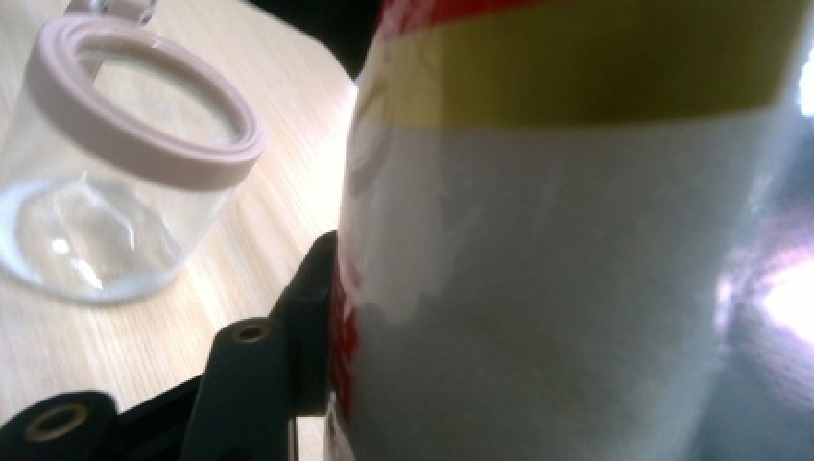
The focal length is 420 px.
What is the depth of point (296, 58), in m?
0.560
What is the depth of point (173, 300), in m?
0.207
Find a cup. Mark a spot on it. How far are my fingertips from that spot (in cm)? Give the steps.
Where the fingertips would meet: at (439, 254), depth ≈ 11.2 cm
Cup: at (133, 145), depth ≈ 13.6 cm
Forward = object depth - fingertip depth = 13.6 - 11.2 = 2.4 cm
Right of the fingertips ≈ -9.8 cm
Down from the fingertips ≈ -3.5 cm
Total distance = √(forward² + right² + down²) = √(2.4² + (-9.8)² + (-3.5)²) = 10.7 cm
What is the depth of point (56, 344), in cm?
16.1
